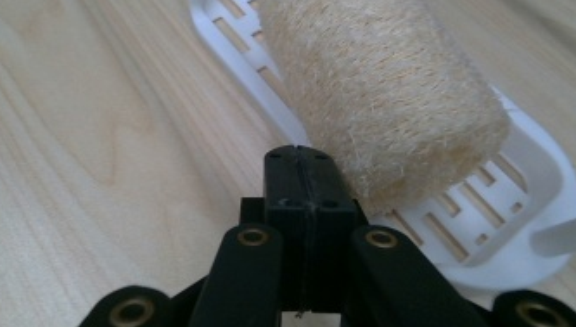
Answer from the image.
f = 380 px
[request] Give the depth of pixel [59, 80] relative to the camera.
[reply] ~14.0 centimeters.
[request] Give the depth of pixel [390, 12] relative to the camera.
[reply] ~10.4 centimeters.
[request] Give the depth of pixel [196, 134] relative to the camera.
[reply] ~13.6 centimeters.
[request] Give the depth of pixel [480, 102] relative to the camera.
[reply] ~9.6 centimeters.
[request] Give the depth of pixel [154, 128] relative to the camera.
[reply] ~13.6 centimeters.
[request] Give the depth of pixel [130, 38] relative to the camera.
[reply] ~15.0 centimeters.
